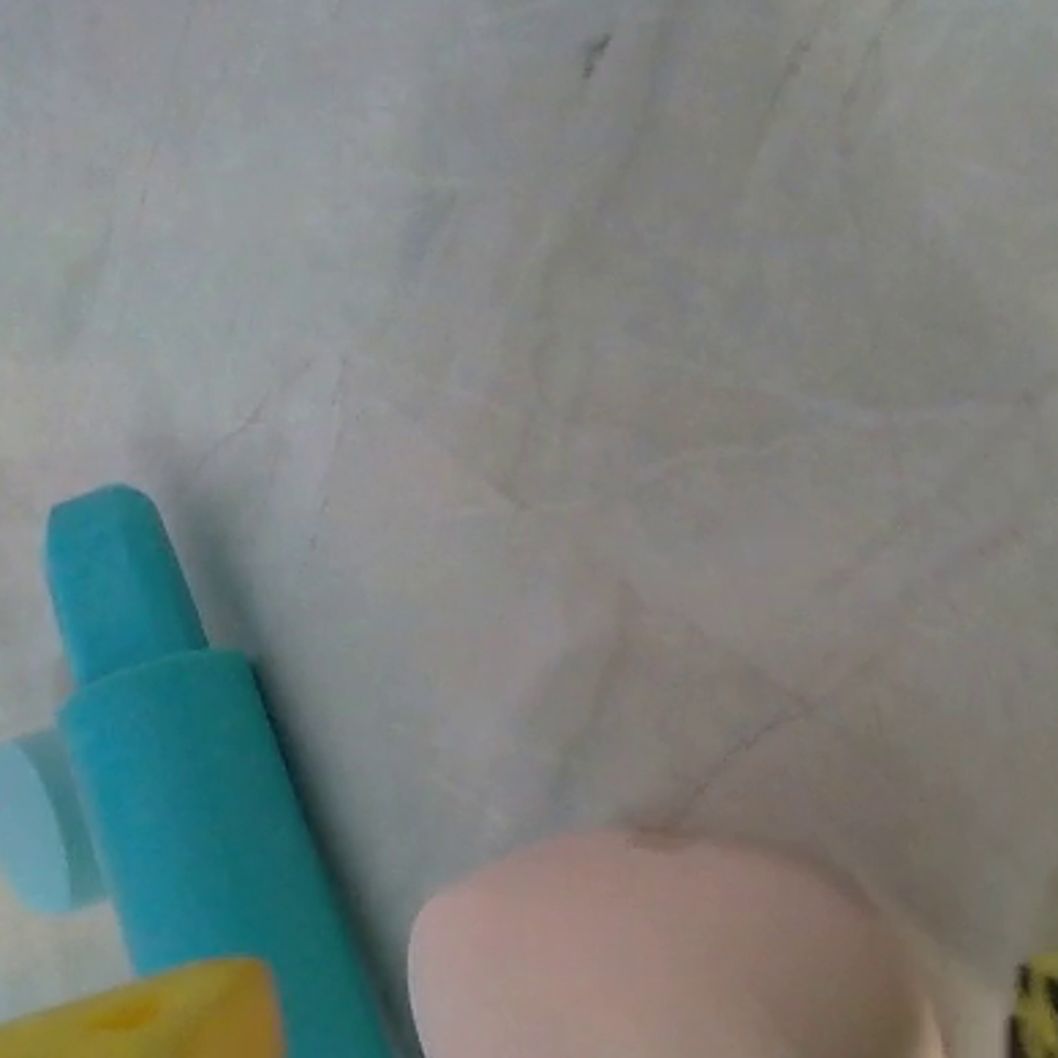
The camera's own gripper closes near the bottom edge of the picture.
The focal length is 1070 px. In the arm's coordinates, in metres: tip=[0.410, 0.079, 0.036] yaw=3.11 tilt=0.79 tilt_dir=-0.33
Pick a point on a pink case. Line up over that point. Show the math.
Pink case: pixel (678, 1043)
Going straight down, the gripper lands at: (653, 1005)
Offset right in the image: about 0.002 m
Offset up in the image: about -0.003 m
Image right, in the arm's axes = (cos(yaw), sin(yaw)) = (cos(3.11), sin(3.11)) = (-1.000, 0.032)
Image up, in the arm's axes = (-sin(yaw), cos(yaw)) = (-0.032, -1.000)
Move = offset right * image right + offset up * image up = 0.002 * (-1.000, 0.032) + (-0.003) * (-0.032, -1.000) = (-0.002, 0.003) m
Target = tip + move = (0.410, 0.079) + (-0.002, 0.003) = (0.408, 0.082) m
Distance to move = sqrt((-0.002)^2 + 0.003^2) = 0.004 m
Lined up to begin with (within 0.02 m)? 0.004 < 0.02, so yes
